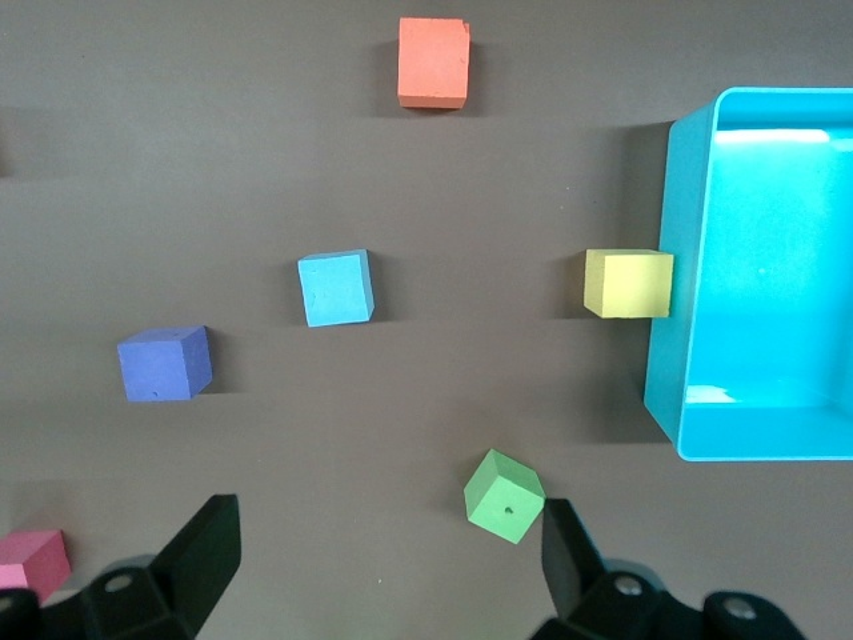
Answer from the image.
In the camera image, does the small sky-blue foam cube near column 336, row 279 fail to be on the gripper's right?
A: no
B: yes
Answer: B
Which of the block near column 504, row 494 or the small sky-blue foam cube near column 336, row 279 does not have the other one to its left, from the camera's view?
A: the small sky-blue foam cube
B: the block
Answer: A
